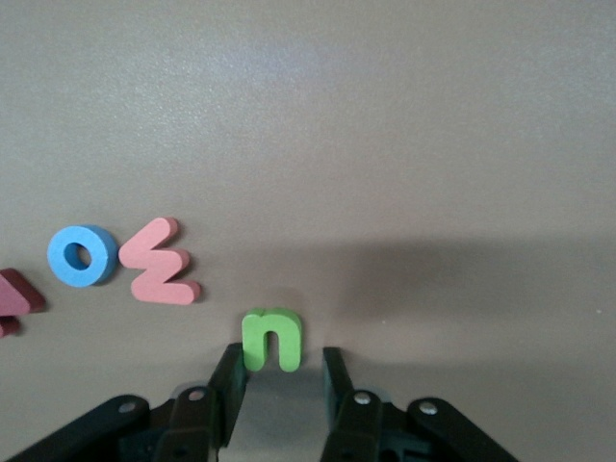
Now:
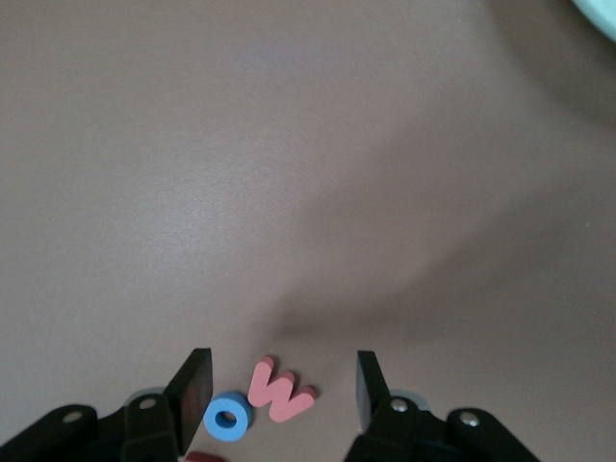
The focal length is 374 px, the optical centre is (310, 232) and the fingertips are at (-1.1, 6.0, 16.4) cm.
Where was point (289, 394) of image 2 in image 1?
[169, 275]
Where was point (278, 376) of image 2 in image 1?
[171, 249]
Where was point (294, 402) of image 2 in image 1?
[168, 288]
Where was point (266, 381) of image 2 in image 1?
[154, 244]
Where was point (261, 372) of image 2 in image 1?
[155, 229]
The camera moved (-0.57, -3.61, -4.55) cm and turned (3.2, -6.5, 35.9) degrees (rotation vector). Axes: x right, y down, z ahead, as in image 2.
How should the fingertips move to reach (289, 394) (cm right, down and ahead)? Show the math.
Same point in image 1: (169, 275)
Lens distortion: small
With the camera's turn undone = (169, 275) rotated by (-3.2, 6.5, -35.9) degrees = (268, 354)
Shift in y = 354 - 394 = -40 px
Pixels from centre = 354 - 232 = 122 px
Depth = (focal length * move down - pixels from centre * move ahead) / shift = (374 * (-3.61) - 122 * (-4.55)) / (-40) = (-1350.14 - (-555.1)) / (-40) = -795.04 / (-40) = 19.9 cm
Right of the camera = (x - centre x) * depth / focal length = (289 - 310) * 19.9 / 374 = -1.1 cm
Down from the camera = (y - centre y) * depth / focal length = (394 - 232) * 19.9 / 374 = 8.6 cm
Offset = (right, down, depth) - fingertips = (-1.1, 8.6, 19.9) - (-1.1, 6.0, 16.4) = (0.0, 2.6, 3.5) cm
Between the fingers? no
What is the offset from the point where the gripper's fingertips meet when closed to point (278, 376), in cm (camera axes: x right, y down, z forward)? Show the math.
Same point in image 1: (171, 249)
Lens distortion: small
With the camera's turn undone = (171, 249) rotated by (-3.2, 6.5, -35.9) degrees = (255, 332)
Shift in y = 332 - 376 = -44 px
Pixels from centre = 332 - 232 = 100 px
Depth = (focal length * move down - pixels from centre * move ahead) / shift = (374 * (-3.61) - 100 * (-4.55)) / (-44) = (-1350.14 - (-455)) / (-44) = -895.14 / (-44) = 20.3 cm
Right of the camera = (x - centre x) * depth / focal length = (278 - 310) * 20.3 / 374 = -1.7 cm
Down from the camera = (y - centre y) * depth / focal length = (376 - 232) * 20.3 / 374 = 7.8 cm
Offset = (right, down, depth) - fingertips = (-1.7, 7.8, 20.3) - (-1.1, 6.0, 16.4) = (-0.6, 1.8, 3.9) cm
Between the fingers? no
